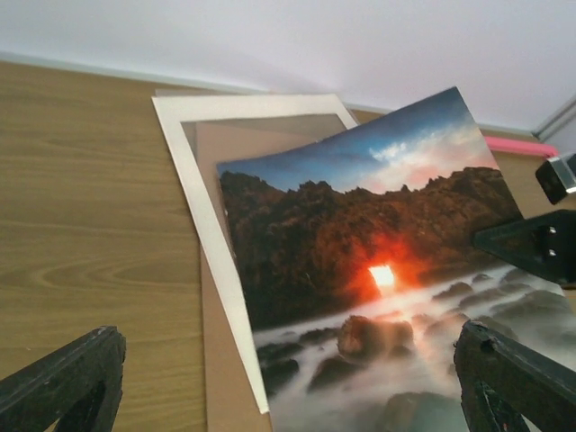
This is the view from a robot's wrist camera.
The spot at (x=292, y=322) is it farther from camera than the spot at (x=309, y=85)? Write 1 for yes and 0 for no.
0
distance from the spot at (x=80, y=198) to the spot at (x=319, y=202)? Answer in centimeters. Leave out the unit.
26
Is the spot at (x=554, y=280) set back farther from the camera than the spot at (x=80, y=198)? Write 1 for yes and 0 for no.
0
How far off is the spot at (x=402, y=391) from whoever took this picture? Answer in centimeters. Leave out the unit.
33
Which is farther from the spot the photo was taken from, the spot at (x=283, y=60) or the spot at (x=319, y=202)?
spot at (x=283, y=60)
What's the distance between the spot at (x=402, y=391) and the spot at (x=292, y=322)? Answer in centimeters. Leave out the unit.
12
